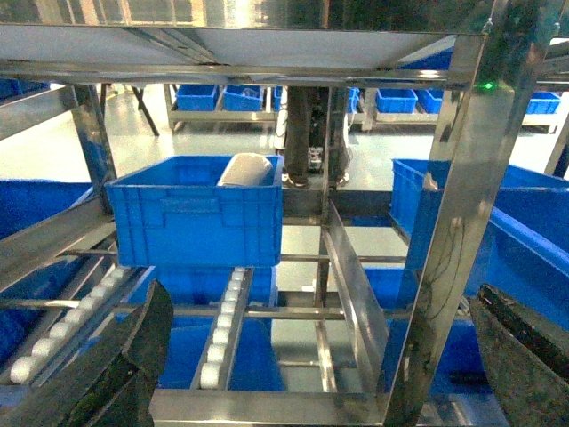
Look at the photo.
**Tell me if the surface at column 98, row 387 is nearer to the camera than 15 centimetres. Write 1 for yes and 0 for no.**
1

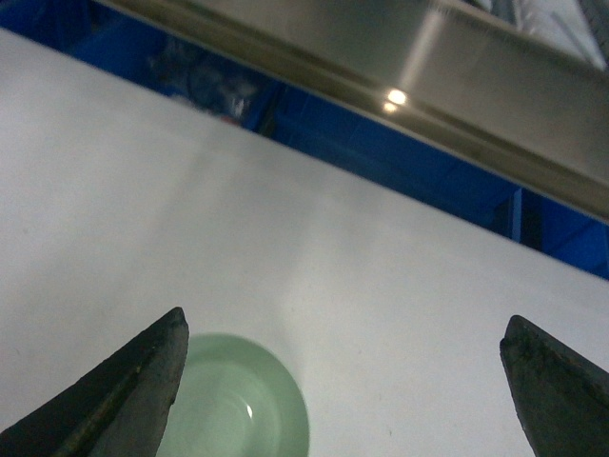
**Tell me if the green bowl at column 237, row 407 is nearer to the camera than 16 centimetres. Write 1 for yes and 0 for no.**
0

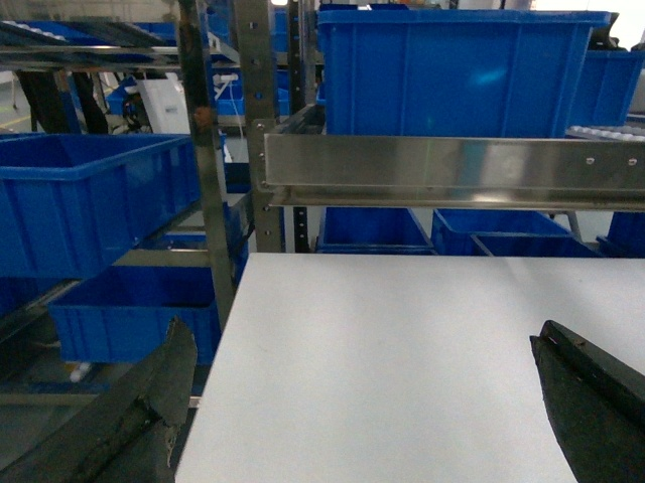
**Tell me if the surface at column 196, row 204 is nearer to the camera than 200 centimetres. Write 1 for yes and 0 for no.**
1

